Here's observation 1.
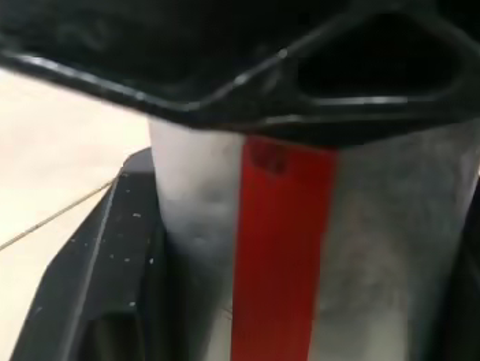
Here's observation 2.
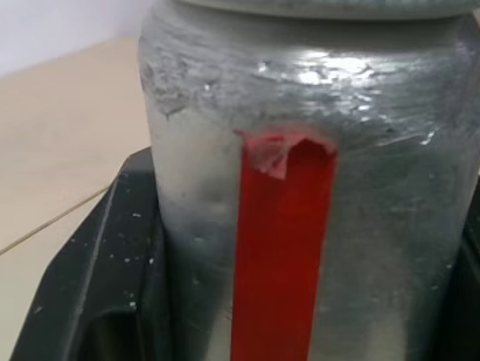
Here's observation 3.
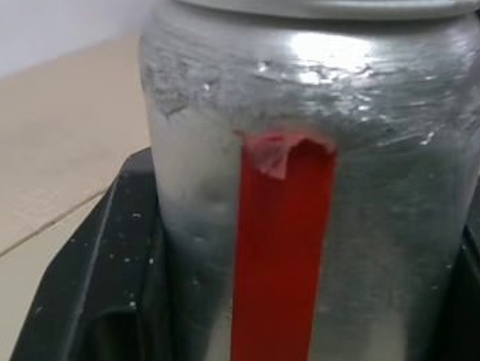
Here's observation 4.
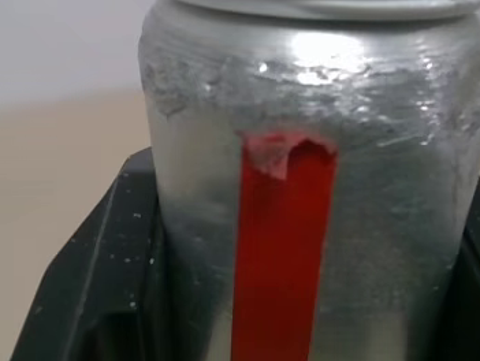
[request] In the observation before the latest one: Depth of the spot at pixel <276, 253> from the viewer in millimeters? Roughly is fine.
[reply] 59 millimetres
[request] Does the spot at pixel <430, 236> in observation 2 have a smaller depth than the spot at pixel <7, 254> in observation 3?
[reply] yes
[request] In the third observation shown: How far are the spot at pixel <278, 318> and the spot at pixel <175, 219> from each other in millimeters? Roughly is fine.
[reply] 17 millimetres
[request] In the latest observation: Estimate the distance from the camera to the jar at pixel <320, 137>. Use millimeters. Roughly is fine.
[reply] 55 millimetres
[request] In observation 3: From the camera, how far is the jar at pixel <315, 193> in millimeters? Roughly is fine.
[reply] 57 millimetres
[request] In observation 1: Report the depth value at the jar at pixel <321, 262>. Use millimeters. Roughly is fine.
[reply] 61 millimetres
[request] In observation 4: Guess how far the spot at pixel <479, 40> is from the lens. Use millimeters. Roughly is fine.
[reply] 60 millimetres
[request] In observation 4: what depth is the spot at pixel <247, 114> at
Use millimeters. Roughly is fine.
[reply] 56 millimetres
